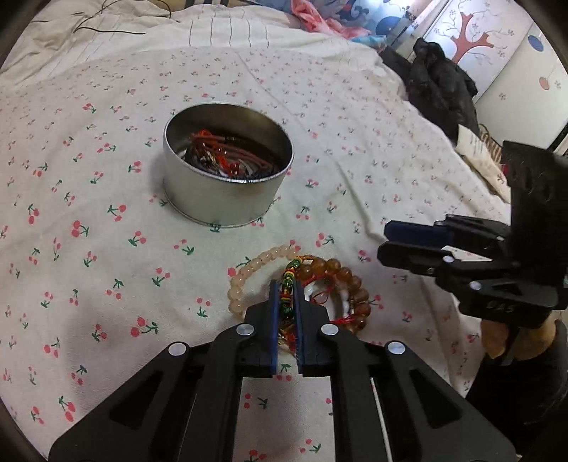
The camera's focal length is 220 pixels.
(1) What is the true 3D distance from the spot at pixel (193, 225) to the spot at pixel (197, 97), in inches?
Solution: 7.4 in
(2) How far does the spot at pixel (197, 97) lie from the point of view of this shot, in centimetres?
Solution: 22.6 cm
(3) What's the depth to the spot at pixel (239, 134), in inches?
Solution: 7.3 in
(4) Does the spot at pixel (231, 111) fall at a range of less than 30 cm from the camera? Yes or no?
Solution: yes
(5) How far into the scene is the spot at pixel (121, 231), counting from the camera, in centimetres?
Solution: 12.1 cm
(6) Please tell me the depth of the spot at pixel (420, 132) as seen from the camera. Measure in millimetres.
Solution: 455 mm
